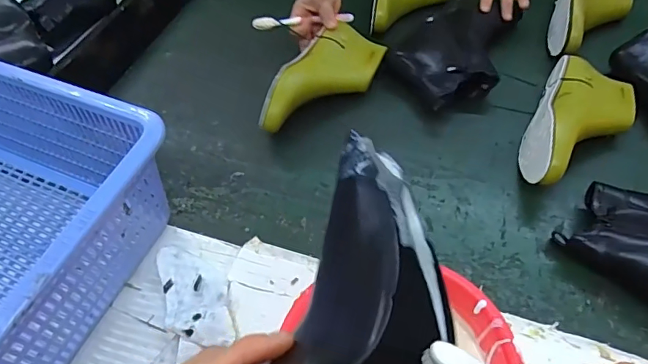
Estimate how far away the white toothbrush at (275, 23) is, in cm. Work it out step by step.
Edges: (251, 24), (353, 19)
Physical span across the view ~ 16.2 cm
Span in the image = sqrt((353 - 251)**2 + (24 - 19)**2) = 102 px
Focal length ~ 470 px
Distance = focal length * physical span / span in the image = 470 * 16.2 / 102 = 74.6 cm
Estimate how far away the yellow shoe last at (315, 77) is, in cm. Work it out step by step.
Edges: (266, 131), (367, 39)
Physical span across the view ~ 19.6 cm
Span in the image = sqrt((367 - 266)**2 + (131 - 39)**2) = 137 px
Distance = focal length * physical span / span in the image = 470 * 19.6 / 137 = 67.2 cm
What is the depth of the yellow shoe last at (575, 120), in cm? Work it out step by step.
Edges: (589, 62), (529, 183)
Physical span across the view ~ 16.9 cm
Span in the image = sqrt((589 - 529)**2 + (183 - 62)**2) = 135 px
Distance = focal length * physical span / span in the image = 470 * 16.9 / 135 = 58.8 cm
